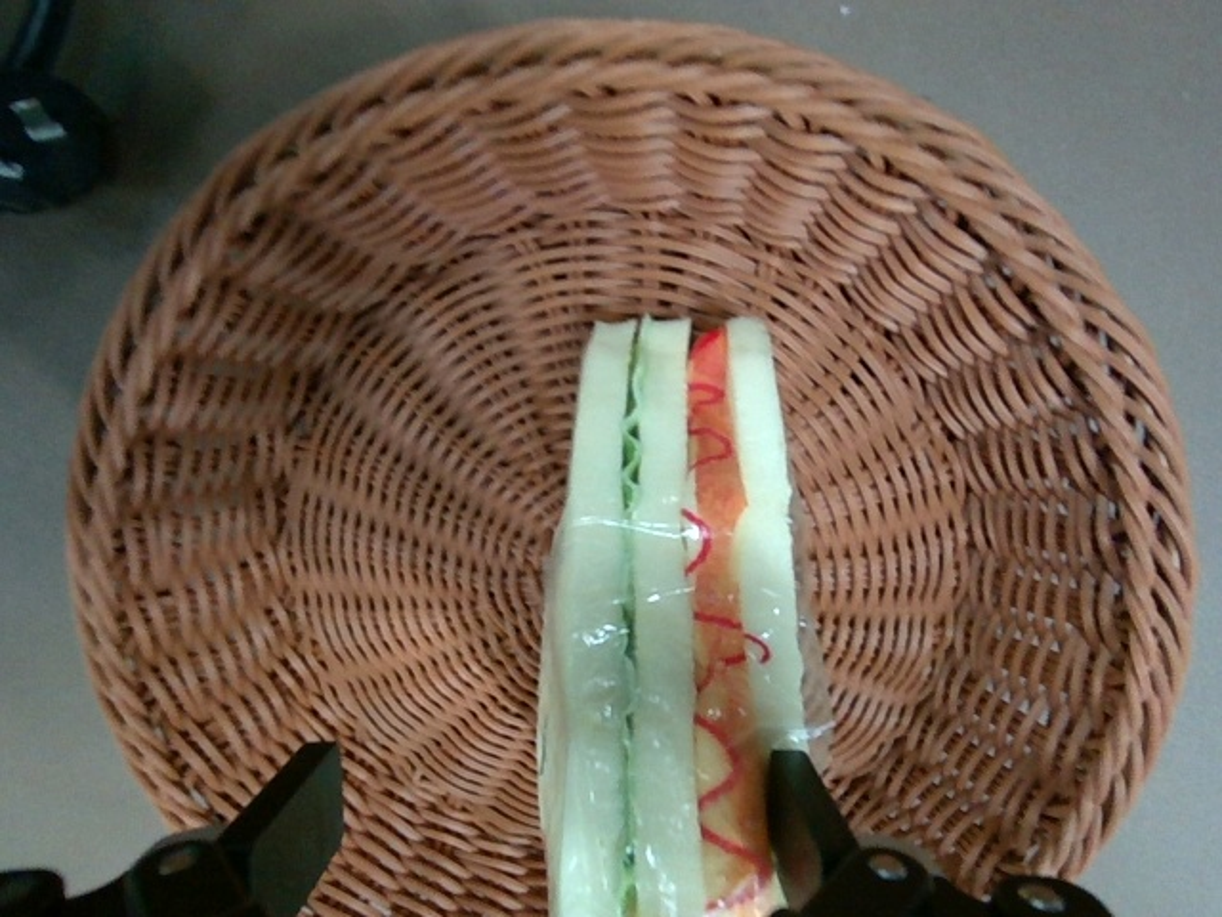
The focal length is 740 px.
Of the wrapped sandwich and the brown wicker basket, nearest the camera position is the wrapped sandwich.
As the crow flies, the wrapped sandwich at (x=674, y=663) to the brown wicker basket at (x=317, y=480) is 14.2 cm.
